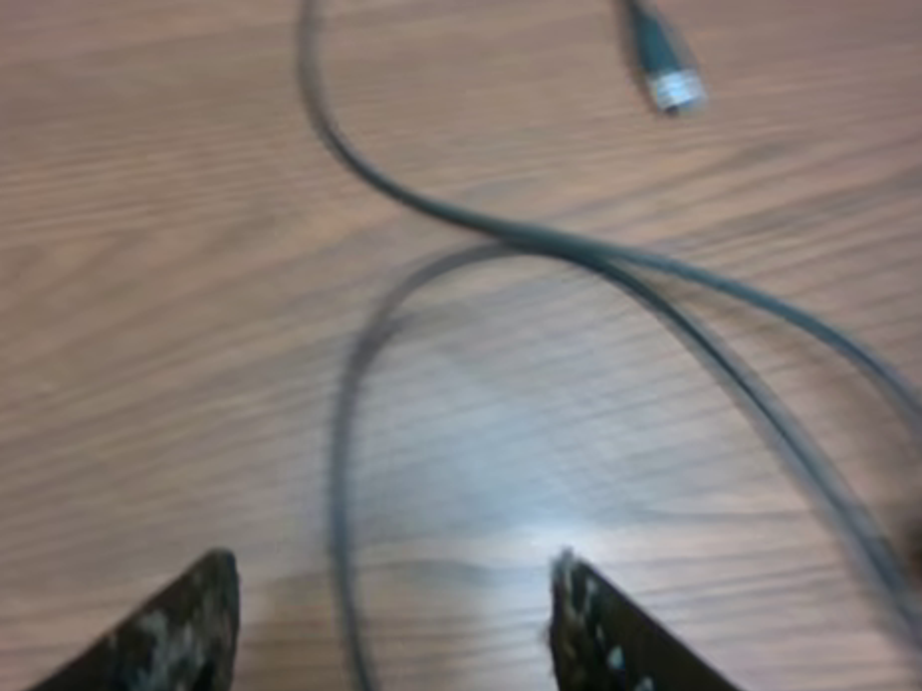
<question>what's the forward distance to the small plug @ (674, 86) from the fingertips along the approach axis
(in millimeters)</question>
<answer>186</answer>
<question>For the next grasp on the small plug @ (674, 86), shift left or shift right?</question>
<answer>right</answer>
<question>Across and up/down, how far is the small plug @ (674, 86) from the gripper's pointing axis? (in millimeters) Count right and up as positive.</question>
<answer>[100, 58]</answer>
